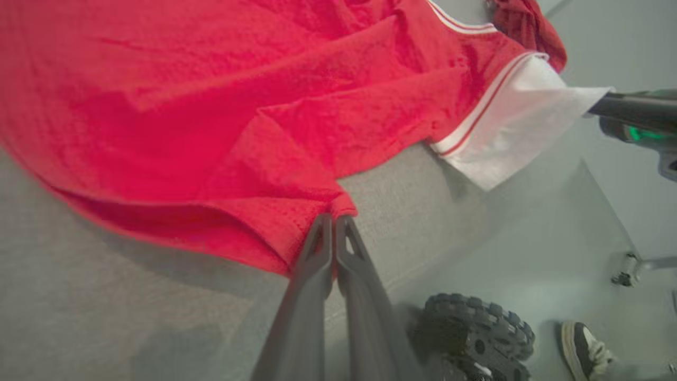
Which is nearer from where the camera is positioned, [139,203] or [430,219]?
[139,203]

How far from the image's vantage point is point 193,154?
14.7 centimetres

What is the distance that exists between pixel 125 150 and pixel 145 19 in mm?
82

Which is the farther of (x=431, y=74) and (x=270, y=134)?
(x=431, y=74)

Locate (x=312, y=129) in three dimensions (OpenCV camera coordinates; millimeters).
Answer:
(-17, -37, 178)

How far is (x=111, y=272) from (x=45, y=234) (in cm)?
3.1

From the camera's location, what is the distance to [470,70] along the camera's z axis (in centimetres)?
29.1

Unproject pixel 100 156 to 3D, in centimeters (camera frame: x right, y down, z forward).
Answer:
(-11.7, -1.3, 12.6)

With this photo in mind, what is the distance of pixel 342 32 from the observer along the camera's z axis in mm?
220

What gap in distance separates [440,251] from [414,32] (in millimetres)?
210

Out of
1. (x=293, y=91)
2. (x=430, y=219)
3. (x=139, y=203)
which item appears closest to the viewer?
(x=139, y=203)

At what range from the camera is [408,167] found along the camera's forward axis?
220mm

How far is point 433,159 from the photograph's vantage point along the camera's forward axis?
23.9 cm

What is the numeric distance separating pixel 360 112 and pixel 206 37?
0.372 feet

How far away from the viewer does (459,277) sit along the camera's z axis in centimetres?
23.2

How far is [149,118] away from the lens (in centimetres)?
13.6

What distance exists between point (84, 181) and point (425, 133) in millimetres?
229

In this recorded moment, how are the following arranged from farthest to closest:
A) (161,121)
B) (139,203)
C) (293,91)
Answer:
1. (293,91)
2. (161,121)
3. (139,203)

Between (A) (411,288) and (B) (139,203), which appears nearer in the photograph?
(B) (139,203)

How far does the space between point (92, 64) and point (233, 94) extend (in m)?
0.071

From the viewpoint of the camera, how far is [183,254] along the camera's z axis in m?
0.128

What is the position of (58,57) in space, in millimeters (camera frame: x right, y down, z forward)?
(-141, -64, 125)

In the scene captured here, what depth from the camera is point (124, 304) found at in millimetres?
111
